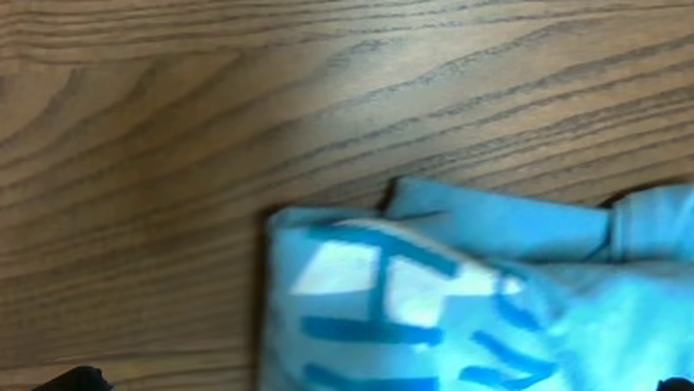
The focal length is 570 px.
camera to pixel (146, 111) distance pls
Answer in millimeters. No need to be exact. Number only. -> 234
camera to pixel (319, 88) distance pls
Answer in millimeters. No need to be exact. Number only. -> 235
camera to pixel (407, 342) distance pls
Answer in millimeters. No need to be exact. Number only. -> 230
camera to pixel (381, 362) distance pls
Answer in millimeters. No need to be exact. Number only. -> 232
camera to pixel (316, 204) distance pls
Answer in millimeters. No need to be exact. Number only. -> 244
camera to pixel (337, 104) distance pls
Answer in millimeters. No need to be exact. Number only. -> 236
